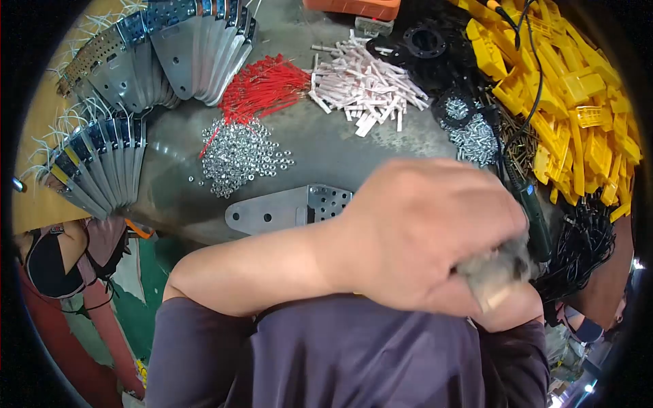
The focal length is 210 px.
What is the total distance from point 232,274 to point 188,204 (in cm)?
15.1

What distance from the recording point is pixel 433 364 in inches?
5.13

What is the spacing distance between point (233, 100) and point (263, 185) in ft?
0.385

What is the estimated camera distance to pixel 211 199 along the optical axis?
0.236 metres

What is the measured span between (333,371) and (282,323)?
0.065 m

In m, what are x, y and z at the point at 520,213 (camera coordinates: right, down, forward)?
(0.083, 0.000, 0.063)

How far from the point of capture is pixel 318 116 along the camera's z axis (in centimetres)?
23.2

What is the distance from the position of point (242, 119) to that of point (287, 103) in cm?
5.9

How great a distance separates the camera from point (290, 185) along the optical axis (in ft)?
0.783

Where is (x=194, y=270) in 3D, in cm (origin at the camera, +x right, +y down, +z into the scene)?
(-13.7, 5.8, 17.2)

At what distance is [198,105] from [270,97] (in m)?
0.113

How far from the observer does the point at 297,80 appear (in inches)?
8.45

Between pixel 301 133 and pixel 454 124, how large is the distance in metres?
0.200

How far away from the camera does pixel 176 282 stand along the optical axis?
7.05 inches

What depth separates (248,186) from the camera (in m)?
0.235

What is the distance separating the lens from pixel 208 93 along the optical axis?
19.0cm

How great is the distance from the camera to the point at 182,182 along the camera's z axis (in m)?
0.231

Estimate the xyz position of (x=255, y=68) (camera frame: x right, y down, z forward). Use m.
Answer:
(-0.095, -0.183, 0.206)
